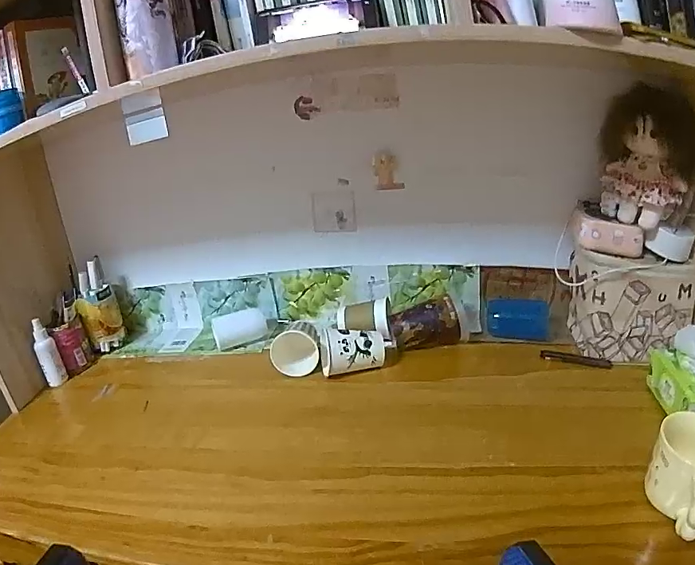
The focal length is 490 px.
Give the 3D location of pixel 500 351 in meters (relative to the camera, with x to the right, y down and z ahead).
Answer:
(0.244, 0.101, 0.751)

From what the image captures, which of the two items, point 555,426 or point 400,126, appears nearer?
point 555,426

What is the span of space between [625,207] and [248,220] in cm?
62.5

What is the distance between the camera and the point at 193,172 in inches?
33.27

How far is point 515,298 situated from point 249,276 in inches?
18.90

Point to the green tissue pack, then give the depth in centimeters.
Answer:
[691,385], 50.7 centimeters

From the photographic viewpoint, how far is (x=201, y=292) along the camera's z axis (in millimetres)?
929

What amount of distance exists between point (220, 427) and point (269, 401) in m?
0.084

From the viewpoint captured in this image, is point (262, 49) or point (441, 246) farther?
point (441, 246)

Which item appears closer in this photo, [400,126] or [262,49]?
[262,49]

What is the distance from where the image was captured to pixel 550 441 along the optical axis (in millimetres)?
540

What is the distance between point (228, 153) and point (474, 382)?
55.1 cm

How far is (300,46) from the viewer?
1.511 ft

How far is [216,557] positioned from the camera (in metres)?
0.416

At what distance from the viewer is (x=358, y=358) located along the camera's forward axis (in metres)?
0.706

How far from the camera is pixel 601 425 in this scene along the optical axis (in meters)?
0.557

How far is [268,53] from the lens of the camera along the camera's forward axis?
0.467m

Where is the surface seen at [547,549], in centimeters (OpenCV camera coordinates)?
(19.9, 23.9, 39.0)
